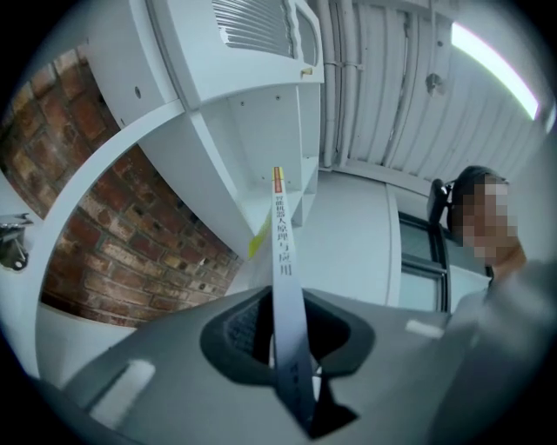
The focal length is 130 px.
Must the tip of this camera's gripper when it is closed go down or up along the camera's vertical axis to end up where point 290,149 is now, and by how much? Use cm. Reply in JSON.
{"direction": "up", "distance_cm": 29.8}

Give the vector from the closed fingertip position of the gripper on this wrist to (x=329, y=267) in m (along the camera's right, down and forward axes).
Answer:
(0.344, 0.280, 0.806)

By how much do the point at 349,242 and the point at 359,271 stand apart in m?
0.253

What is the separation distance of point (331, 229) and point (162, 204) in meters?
1.113

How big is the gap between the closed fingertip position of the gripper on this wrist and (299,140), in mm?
403

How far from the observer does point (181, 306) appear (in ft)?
1.455

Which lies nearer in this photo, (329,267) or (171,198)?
(171,198)

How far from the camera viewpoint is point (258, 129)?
1.268 ft

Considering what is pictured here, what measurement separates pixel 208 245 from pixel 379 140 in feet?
6.217

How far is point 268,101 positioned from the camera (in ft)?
0.968

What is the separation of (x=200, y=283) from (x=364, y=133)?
1.989m

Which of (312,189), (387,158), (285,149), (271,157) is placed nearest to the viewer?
(285,149)

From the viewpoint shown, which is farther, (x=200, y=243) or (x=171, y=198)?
(x=200, y=243)

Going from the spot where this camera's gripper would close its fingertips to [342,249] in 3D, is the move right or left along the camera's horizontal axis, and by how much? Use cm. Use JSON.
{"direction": "right", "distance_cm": 47.4}

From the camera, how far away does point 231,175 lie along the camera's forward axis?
0.455m

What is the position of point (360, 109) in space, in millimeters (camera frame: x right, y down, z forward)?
(642, -920, 778)

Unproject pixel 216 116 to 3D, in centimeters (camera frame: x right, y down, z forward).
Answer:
(-19.8, -32.1, 31.0)

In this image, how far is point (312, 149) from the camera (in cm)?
67.4

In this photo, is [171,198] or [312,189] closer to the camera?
[171,198]

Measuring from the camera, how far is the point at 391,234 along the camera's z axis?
100.2 centimetres

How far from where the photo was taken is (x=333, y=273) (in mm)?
887

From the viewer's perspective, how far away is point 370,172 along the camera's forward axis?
1328 millimetres

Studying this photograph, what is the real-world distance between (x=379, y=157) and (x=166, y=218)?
2.015 metres

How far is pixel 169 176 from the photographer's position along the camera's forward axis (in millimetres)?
222

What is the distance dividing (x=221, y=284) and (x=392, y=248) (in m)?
1.325

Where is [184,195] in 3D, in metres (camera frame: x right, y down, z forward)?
(-0.232, -0.066, 0.270)

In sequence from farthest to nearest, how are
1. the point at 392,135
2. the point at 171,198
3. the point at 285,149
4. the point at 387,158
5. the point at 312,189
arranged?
1. the point at 387,158
2. the point at 392,135
3. the point at 312,189
4. the point at 285,149
5. the point at 171,198
